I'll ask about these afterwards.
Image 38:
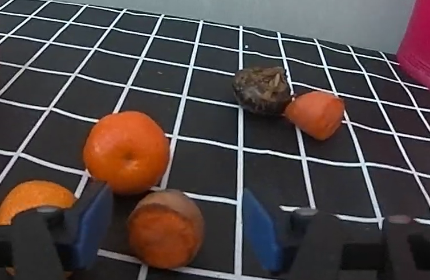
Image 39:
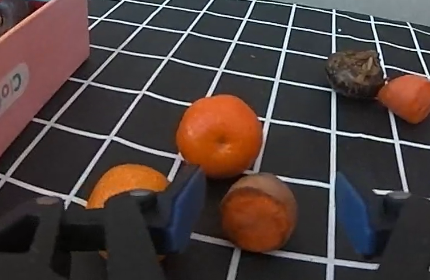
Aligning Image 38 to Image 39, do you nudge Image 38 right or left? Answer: right
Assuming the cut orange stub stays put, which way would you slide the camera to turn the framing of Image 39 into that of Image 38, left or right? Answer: right
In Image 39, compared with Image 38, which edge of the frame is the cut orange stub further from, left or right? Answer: left
